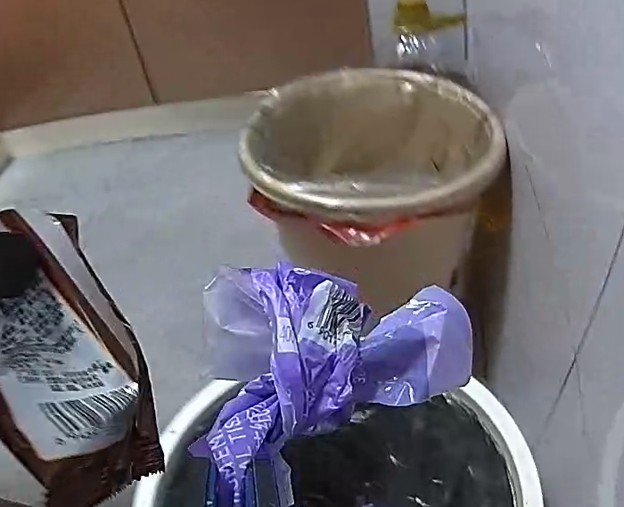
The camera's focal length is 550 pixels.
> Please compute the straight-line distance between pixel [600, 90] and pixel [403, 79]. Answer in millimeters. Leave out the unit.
398
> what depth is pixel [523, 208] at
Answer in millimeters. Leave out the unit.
462
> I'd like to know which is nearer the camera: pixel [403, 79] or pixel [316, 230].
pixel [316, 230]
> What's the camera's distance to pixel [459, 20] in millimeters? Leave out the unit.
633
